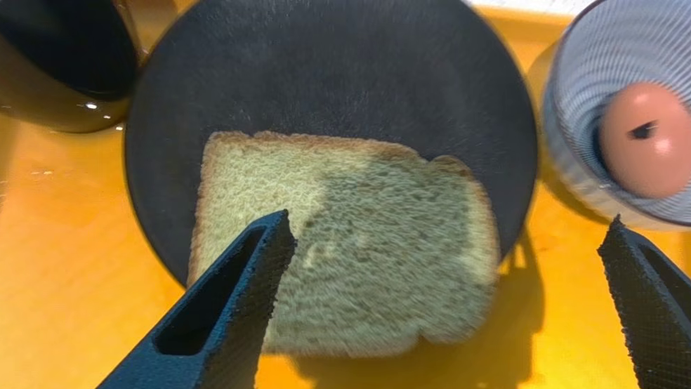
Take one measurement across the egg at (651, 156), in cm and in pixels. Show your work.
True size ≈ 5.6 cm
Edges: (639, 83), (658, 198)
Size in pixels = √((658 − 639)² + (198 − 83)²) = 117 px
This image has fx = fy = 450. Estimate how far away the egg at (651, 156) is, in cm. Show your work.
Distance = focal length × true size / size in pixels = 450 × 5.6 / 117 = 21.5 cm
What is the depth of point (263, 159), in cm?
20.7
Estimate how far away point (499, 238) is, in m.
0.222
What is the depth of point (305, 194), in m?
0.204
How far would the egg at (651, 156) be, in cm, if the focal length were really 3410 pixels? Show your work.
Distance = focal length × true size / size in pixels = 3410 × 5.6 / 117 = 163.2 cm
